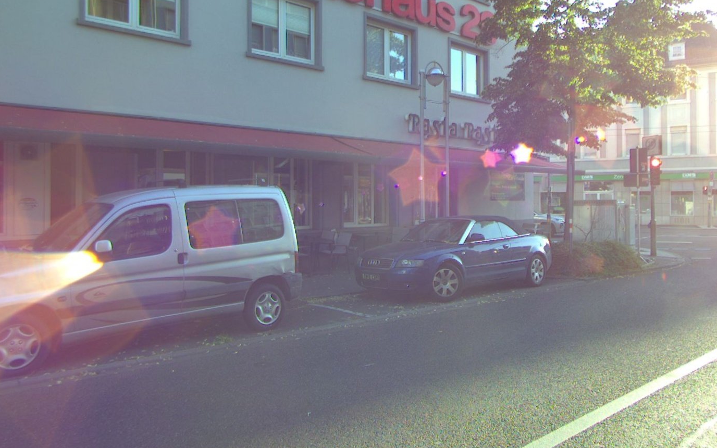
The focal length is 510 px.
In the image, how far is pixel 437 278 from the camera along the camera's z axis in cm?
847

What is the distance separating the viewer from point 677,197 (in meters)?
38.2

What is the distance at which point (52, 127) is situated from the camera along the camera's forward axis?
23.1 ft

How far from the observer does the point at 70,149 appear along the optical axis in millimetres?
9456

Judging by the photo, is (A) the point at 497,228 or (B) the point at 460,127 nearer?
(A) the point at 497,228

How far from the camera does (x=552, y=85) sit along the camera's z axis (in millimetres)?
13127

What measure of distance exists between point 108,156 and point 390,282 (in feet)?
18.5

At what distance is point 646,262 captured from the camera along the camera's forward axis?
524 inches

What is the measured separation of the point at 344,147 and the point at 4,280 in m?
7.40

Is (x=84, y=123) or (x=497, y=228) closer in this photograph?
(x=84, y=123)

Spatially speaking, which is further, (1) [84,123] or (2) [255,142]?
(2) [255,142]

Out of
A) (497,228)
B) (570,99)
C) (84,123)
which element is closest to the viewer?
(84,123)

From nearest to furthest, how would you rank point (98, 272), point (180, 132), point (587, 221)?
point (98, 272), point (180, 132), point (587, 221)

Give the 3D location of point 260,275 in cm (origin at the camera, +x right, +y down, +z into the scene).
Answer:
(-124, 62, 646)

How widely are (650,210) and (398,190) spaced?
3228cm

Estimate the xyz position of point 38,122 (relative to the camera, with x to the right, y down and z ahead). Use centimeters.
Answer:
(-471, -144, 733)

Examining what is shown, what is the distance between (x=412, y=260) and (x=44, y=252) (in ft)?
16.7

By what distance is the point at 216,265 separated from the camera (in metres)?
5.89

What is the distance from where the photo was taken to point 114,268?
5.13 m

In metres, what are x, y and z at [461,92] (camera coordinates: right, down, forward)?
(3.16, -3.90, 15.76)

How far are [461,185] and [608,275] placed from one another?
5.66 metres

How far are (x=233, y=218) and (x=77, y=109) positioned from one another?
4.79 m

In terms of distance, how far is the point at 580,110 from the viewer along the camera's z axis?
13.9 m
